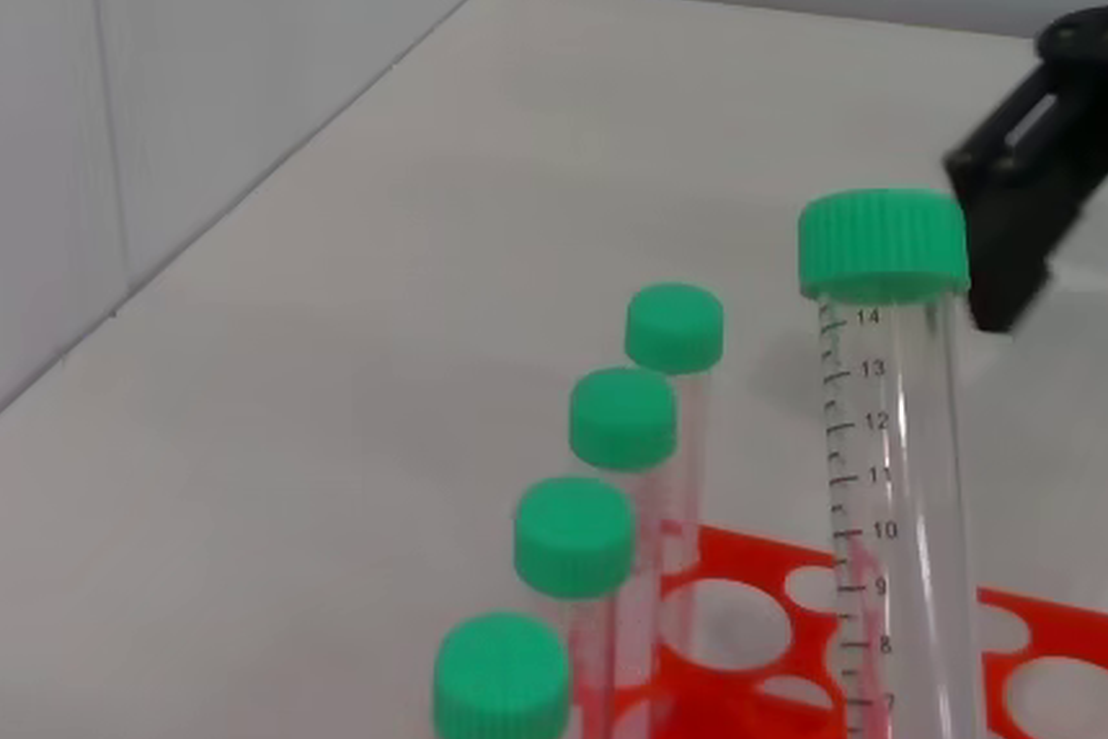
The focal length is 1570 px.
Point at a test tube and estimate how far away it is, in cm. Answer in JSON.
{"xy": [502, 662], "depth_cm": 23.4}
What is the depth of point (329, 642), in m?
0.400
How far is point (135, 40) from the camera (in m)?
0.516
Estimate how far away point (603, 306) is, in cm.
55.0
